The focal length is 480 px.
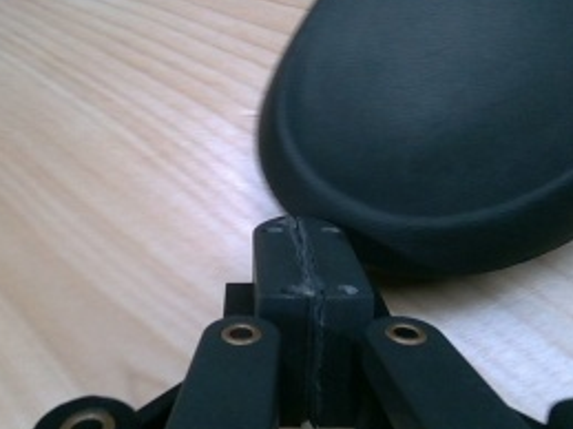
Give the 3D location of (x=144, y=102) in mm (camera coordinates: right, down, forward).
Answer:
(-48, -38, 163)

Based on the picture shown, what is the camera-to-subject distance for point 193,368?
6.2cm

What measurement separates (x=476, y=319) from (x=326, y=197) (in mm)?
46

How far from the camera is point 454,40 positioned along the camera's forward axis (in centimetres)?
11.8

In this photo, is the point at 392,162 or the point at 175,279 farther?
the point at 175,279

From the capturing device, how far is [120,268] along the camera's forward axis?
0.136 meters

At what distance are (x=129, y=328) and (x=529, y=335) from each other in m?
0.098

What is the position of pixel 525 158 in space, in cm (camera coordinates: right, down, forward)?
(5.0, -1.2, 10.5)

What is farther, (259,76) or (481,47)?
(259,76)

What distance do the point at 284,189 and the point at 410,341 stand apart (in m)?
0.048

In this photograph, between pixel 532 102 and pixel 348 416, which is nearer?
pixel 348 416

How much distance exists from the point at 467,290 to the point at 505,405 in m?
0.060

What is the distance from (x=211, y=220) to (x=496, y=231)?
0.240 ft

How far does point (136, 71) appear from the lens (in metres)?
0.170

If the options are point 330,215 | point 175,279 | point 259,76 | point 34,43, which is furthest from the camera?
point 34,43

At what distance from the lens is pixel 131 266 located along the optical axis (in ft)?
0.444

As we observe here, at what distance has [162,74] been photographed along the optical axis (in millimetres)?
167

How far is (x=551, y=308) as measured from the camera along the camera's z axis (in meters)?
0.108

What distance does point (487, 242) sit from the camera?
105 mm

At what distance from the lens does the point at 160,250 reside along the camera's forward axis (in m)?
0.136

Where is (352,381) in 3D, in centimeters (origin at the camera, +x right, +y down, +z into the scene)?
(1.1, 2.7, 7.7)

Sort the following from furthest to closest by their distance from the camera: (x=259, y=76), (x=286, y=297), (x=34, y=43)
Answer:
(x=34, y=43) > (x=259, y=76) > (x=286, y=297)

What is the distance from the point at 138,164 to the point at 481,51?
0.101 meters
